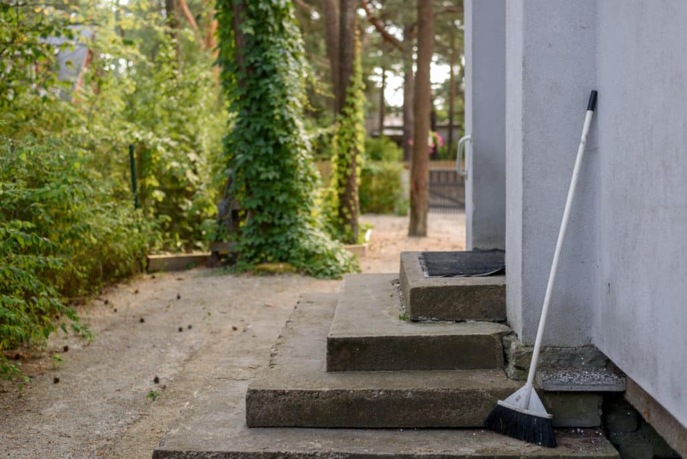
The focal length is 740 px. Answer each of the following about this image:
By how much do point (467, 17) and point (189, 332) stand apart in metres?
3.77

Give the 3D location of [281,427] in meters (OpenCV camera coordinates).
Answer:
(-0.30, 0.97, 3.62)

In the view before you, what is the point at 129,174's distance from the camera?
1048cm

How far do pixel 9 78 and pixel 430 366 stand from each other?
16.1 feet

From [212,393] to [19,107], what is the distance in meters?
4.47

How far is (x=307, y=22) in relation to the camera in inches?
934

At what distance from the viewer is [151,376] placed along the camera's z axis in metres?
5.58

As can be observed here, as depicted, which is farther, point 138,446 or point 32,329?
point 32,329

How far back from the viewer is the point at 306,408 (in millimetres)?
3607

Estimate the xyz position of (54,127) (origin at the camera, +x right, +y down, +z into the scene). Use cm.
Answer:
(-324, -115, 828)

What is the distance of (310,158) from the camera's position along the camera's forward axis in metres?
10.2

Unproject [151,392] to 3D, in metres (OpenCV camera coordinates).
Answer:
(-1.30, 1.10, 5.01)

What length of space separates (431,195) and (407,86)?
8.33 meters

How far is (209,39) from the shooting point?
780 inches

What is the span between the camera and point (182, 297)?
8.59m

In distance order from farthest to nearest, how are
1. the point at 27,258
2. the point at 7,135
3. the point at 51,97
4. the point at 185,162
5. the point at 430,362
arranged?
the point at 185,162 → the point at 51,97 → the point at 7,135 → the point at 27,258 → the point at 430,362

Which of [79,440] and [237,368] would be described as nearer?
[79,440]

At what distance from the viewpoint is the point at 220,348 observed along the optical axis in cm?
630

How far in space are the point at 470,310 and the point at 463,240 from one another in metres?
11.1

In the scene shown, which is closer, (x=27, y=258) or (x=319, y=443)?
(x=319, y=443)

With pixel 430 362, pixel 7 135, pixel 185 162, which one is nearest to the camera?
pixel 430 362

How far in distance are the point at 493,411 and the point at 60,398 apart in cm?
305

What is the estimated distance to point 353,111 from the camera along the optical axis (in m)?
12.8
